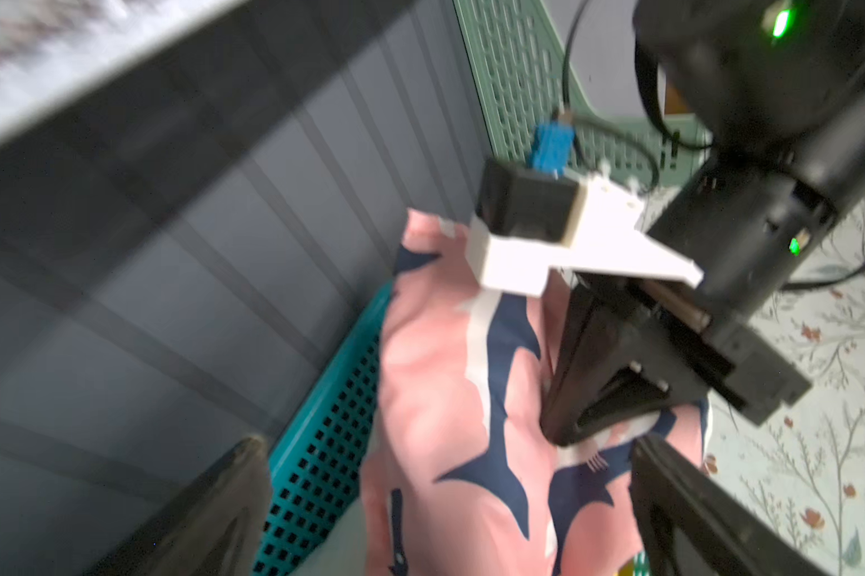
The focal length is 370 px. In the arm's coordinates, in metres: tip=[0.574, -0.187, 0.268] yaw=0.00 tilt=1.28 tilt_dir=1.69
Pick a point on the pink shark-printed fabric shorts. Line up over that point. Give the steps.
Pink shark-printed fabric shorts: pixel (480, 501)
Where the gripper would land: (542, 538)
Gap right in the image ≈ -0.018 m
Gap up in the image ≈ 0.009 m
Image right, in the arm's axes = (cos(yaw), sin(yaw)) = (cos(0.00), sin(0.00)) = (1.000, 0.000)
Image up, in the arm's axes = (-sin(yaw), cos(yaw)) = (0.000, 1.000)
Move = gap right * image right + gap up * image up = -0.018 * (1.000, 0.000) + 0.009 * (0.000, 1.000) = (-0.018, 0.009) m
New position = tip + move = (0.574, -0.187) + (-0.018, 0.009) = (0.556, -0.178) m
Distance to move = sqrt((-0.018)^2 + 0.009^2) = 0.02012 m
Lined up before the move (within 0.02 m)? 0.02012 >= 0.02, so no
